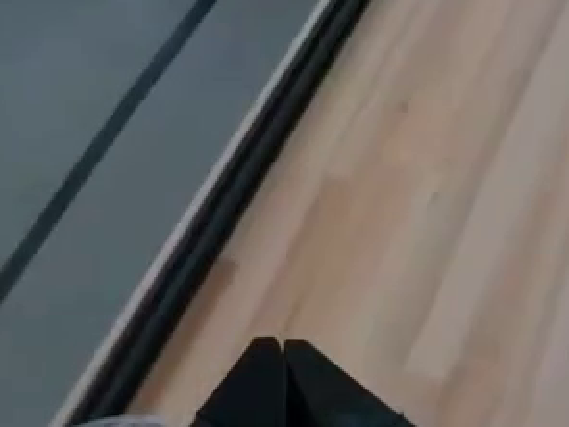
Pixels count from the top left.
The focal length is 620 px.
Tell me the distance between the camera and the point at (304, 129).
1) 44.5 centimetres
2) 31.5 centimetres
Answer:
1
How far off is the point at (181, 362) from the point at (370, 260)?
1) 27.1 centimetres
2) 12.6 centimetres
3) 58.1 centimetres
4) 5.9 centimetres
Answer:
2
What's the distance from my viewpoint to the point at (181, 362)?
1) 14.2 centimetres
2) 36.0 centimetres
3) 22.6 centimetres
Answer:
2
